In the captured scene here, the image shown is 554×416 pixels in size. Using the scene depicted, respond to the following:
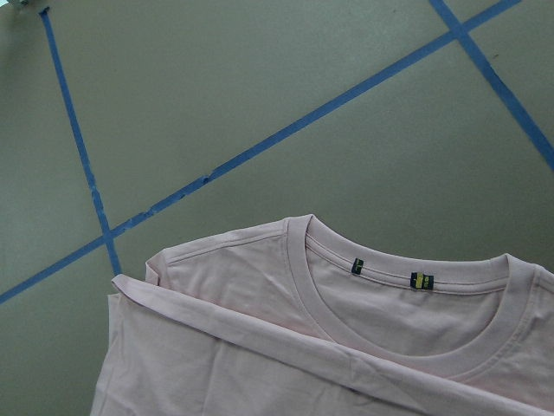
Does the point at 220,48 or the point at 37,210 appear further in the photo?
the point at 37,210

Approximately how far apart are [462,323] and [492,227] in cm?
7.6

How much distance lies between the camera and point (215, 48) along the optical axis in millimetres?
432

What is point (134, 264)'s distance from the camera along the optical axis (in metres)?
0.405

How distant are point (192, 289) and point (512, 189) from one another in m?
0.285

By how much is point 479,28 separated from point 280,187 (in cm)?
22.0

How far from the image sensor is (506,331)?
288 mm

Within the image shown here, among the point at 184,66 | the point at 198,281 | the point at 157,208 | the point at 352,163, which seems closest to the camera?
the point at 352,163

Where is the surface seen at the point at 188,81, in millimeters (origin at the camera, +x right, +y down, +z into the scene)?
(-98, -136, 435)

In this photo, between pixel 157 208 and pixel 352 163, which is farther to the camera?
pixel 157 208

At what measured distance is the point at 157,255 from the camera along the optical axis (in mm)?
398

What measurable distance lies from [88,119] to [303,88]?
0.261 m

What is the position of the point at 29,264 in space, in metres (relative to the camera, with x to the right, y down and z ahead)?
(-0.280, 0.066, 0.451)

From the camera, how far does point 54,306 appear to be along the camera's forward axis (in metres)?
0.426

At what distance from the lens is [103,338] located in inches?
15.65

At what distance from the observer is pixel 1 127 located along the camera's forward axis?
1.703ft

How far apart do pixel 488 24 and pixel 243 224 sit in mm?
276

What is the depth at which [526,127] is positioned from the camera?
0.314 meters

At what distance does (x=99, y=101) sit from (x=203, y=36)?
5.75 inches

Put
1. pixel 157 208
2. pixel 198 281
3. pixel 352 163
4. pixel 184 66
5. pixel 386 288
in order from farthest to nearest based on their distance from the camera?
pixel 184 66
pixel 157 208
pixel 198 281
pixel 352 163
pixel 386 288

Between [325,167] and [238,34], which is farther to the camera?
[238,34]

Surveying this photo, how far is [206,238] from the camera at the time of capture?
38.4 cm

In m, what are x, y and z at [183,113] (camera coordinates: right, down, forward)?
(-0.100, -0.099, 0.427)
